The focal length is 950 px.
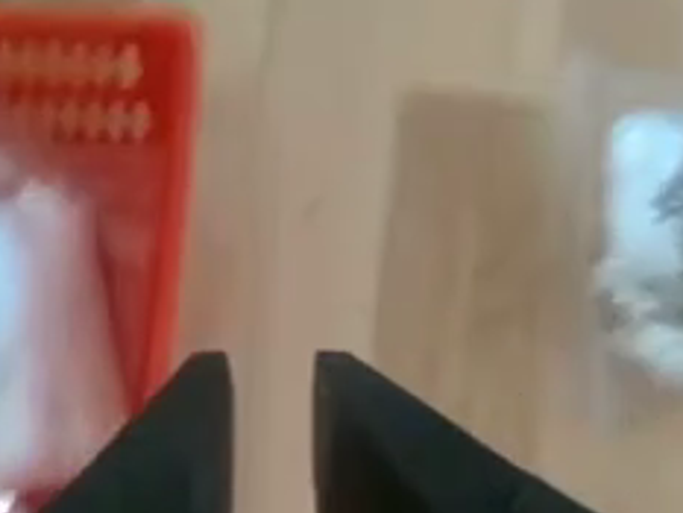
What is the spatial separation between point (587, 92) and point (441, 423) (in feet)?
0.771

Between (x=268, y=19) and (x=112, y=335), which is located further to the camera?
(x=268, y=19)

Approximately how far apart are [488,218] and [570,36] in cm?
6.8

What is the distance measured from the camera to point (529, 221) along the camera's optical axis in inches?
11.41

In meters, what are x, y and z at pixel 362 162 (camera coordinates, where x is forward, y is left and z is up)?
(0.293, -0.005, 0.029)

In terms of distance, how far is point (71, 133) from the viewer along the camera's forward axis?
0.886 ft

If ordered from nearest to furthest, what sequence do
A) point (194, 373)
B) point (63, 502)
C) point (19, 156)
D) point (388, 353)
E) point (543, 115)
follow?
point (63, 502), point (194, 373), point (19, 156), point (388, 353), point (543, 115)

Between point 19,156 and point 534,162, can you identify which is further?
point 534,162

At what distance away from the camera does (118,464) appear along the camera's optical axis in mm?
73

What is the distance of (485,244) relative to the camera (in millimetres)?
287

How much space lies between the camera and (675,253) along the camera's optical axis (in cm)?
25.1

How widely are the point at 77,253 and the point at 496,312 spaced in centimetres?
11.9

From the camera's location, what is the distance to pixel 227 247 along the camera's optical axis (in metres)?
0.282

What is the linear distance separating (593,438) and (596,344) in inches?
1.03

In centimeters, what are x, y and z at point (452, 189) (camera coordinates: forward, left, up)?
(29.1, -3.2, 2.0)

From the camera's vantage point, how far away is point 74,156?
0.270 metres

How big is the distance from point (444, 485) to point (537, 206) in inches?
8.83

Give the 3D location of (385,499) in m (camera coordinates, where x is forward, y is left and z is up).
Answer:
(0.079, -0.003, -0.020)

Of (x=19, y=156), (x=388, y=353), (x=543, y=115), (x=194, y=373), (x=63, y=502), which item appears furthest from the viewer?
(x=543, y=115)

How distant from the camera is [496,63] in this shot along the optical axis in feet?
1.002

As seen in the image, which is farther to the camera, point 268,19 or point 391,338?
point 268,19

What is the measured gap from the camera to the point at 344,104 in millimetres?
298

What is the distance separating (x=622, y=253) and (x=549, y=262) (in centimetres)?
3.2
